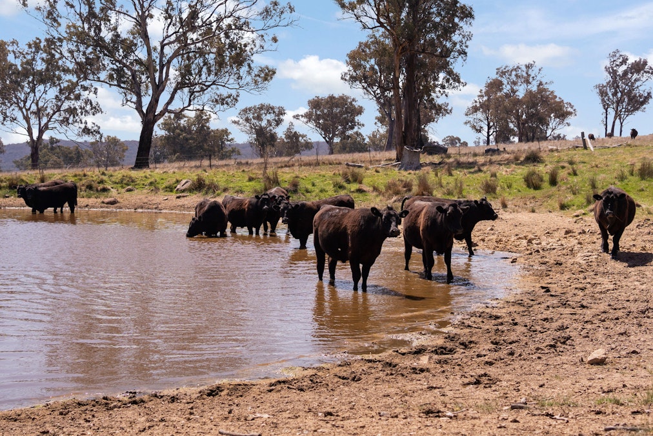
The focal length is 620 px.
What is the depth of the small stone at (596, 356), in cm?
673.4
